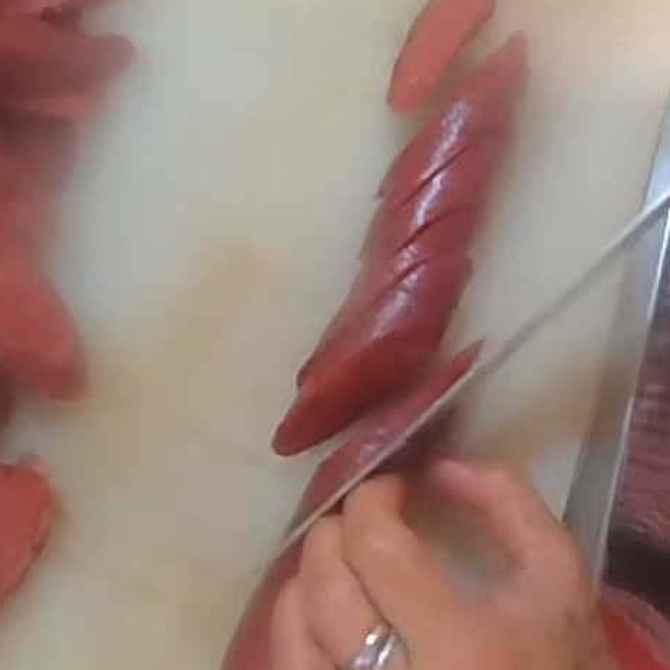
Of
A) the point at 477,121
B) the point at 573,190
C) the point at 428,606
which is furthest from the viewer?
the point at 573,190

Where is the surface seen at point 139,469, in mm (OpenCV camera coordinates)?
(-75, 50, 338)

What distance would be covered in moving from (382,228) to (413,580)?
12.7 cm

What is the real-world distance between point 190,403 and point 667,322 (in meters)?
0.21

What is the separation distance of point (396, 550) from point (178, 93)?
213 millimetres

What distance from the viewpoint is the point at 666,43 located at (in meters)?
0.37

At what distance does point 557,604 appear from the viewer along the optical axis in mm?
277

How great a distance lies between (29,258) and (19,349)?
0.122ft

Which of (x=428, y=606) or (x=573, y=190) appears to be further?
(x=573, y=190)

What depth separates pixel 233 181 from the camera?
0.36 meters

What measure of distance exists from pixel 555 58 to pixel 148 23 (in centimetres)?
18.3

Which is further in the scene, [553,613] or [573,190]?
[573,190]

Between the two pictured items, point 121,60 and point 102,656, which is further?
point 121,60

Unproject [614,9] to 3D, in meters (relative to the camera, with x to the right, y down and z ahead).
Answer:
(0.128, -0.148, 0.375)

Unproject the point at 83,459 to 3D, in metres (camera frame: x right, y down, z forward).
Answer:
(-0.096, 0.046, 0.336)

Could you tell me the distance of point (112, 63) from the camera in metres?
0.36

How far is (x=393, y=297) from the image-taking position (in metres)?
0.31

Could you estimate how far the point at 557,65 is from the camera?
0.37 metres

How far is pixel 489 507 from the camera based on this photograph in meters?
0.29

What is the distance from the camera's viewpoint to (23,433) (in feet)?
1.10

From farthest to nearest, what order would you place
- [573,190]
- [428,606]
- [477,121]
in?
[573,190], [477,121], [428,606]

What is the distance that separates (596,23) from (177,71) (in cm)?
19.0

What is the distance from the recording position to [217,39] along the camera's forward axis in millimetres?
366
